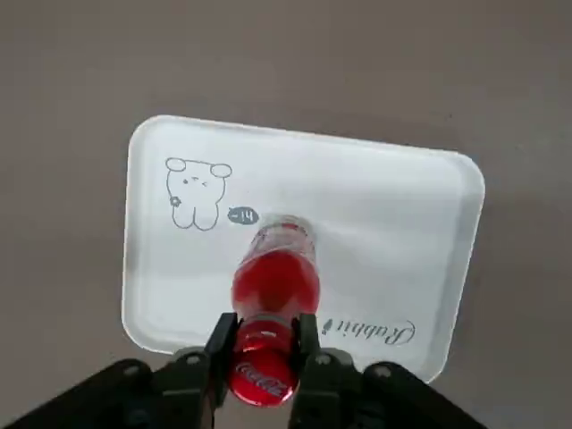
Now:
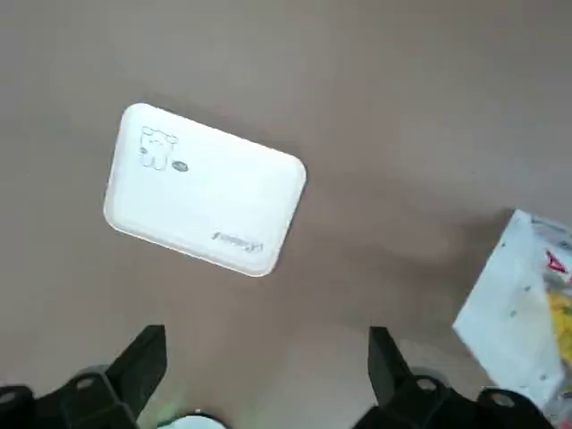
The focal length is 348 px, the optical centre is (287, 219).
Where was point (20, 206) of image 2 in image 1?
out of view
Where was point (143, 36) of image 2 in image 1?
out of view
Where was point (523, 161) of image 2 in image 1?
out of view
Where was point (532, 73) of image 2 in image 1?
out of view
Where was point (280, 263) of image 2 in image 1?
[451, 354]
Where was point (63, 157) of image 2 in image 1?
[40, 240]
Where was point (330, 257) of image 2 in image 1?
[546, 329]
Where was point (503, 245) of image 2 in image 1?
out of view
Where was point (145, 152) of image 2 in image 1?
[178, 203]
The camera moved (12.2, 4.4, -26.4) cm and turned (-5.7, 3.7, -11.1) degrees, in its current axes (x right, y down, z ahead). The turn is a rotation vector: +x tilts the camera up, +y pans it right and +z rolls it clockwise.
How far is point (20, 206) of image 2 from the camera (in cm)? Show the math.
Match in image 1: out of view, so can't triangulate
Depth by eye ~ 60.3 cm
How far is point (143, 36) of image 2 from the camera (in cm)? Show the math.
Match in image 1: out of view, so can't triangulate
Depth by eye ~ 52.4 cm
